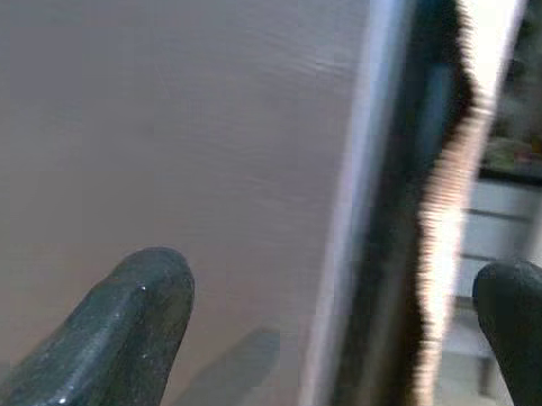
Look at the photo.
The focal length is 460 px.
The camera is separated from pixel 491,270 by 9.3 centimeters.
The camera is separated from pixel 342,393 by 17.3 centimeters.
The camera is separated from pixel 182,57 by 13.7 centimeters.
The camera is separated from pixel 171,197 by 15.0 centimeters.
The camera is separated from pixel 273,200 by 15.0 centimeters.
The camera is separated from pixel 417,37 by 13.5 centimeters.
